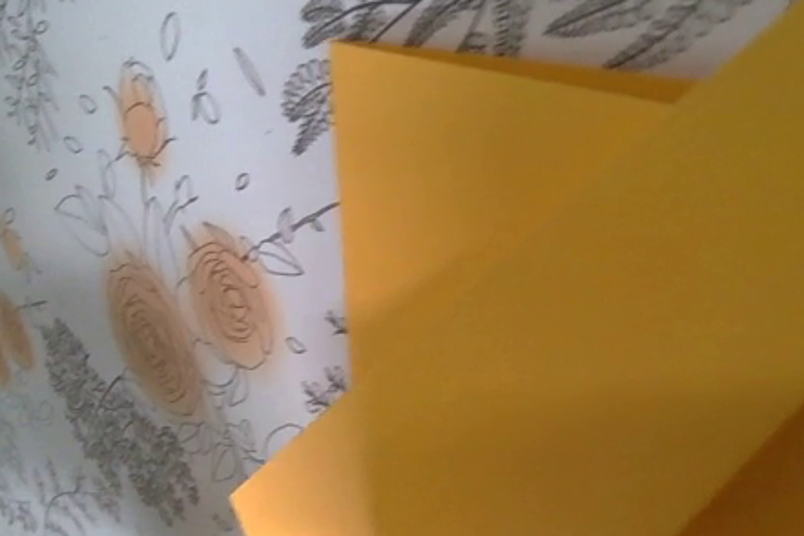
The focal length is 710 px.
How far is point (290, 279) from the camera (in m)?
0.12
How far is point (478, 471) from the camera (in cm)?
7.6
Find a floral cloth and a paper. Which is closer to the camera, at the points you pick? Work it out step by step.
Floral cloth: pixel (108, 301), depth ≈ 17.7 cm
Paper: pixel (679, 305), depth ≈ 6.2 cm
Compare the depths: 6.2 < 17.7
Closer to the camera: paper
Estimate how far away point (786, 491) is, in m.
0.08
